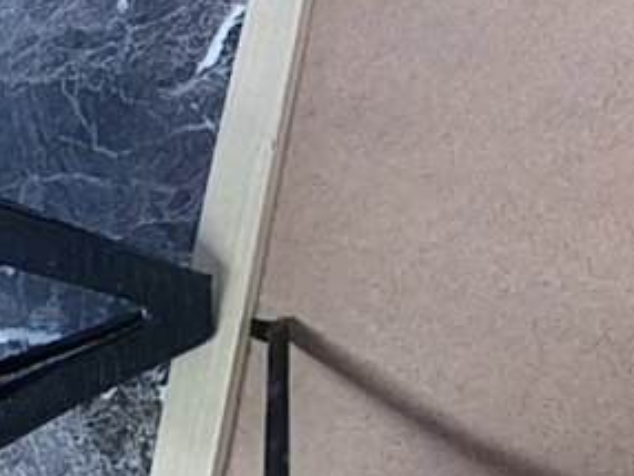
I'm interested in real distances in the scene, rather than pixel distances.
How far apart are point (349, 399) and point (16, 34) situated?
229 mm

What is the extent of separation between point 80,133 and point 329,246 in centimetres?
12.6

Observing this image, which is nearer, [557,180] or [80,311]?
[557,180]

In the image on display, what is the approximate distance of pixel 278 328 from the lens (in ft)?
0.538

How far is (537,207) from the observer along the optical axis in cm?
14.8

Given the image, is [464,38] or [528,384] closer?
[528,384]

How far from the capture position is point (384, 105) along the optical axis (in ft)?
0.568

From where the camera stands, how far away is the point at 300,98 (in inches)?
7.30

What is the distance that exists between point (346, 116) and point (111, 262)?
6.4 centimetres

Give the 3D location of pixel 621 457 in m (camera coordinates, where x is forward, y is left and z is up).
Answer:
(0.124, -0.055, -0.037)

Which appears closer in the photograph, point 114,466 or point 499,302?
point 499,302

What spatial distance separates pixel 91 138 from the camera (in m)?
0.251

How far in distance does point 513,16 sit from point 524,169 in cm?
3.8

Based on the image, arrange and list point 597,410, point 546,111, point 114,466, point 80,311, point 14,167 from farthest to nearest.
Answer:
point 14,167, point 80,311, point 114,466, point 546,111, point 597,410

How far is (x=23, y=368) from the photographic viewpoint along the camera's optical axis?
170 mm

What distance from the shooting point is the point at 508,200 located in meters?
0.152

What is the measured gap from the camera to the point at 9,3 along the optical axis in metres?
0.309

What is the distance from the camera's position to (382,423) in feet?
0.491

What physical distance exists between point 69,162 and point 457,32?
14.5 centimetres

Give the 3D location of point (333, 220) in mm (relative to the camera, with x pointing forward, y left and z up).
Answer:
(171, -4, 4)

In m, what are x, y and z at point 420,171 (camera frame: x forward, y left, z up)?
(0.164, -0.022, 0.015)

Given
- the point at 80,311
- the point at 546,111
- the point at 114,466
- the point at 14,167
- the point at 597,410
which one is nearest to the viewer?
the point at 597,410

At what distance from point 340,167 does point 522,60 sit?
0.156ft
